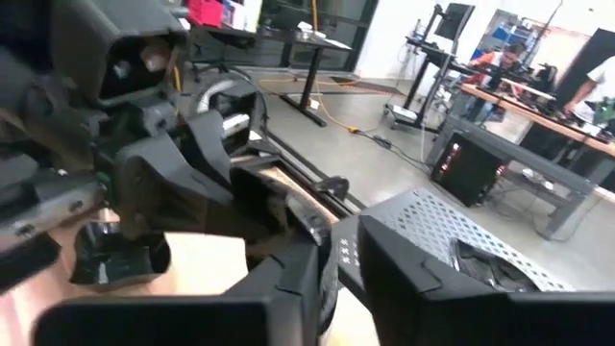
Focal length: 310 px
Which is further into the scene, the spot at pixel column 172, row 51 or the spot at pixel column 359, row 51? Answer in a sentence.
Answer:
The farther one is the spot at pixel column 359, row 51.
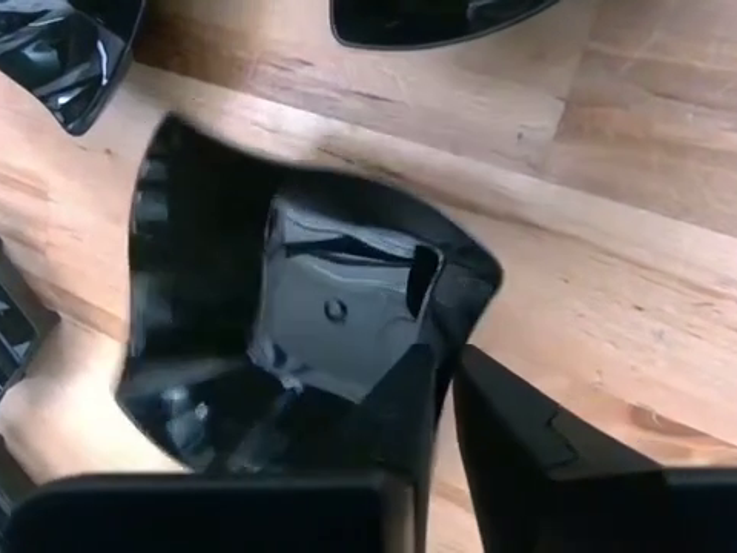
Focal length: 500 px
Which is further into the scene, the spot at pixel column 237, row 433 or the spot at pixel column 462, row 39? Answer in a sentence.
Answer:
The farther one is the spot at pixel column 237, row 433.
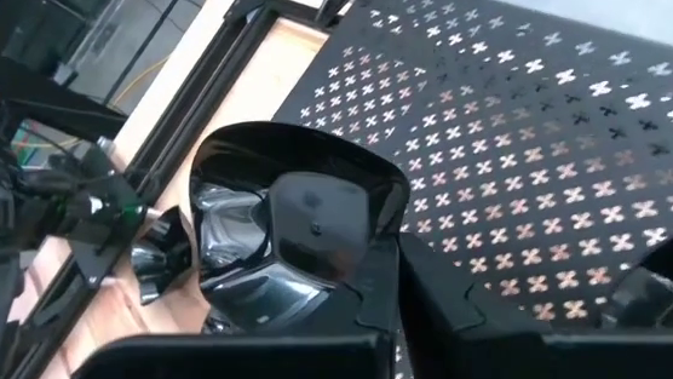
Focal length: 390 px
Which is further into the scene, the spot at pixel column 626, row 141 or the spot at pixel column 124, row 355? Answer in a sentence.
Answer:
The farther one is the spot at pixel column 626, row 141.
